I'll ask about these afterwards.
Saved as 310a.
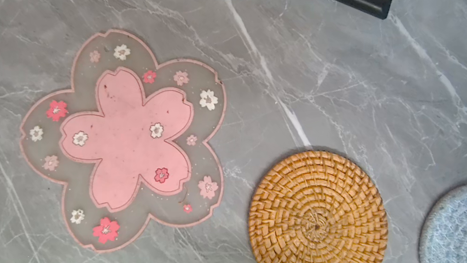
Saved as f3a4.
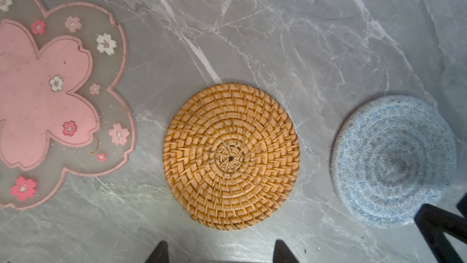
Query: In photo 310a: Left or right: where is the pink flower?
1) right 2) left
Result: 2
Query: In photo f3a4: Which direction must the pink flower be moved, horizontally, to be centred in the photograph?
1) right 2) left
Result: 1
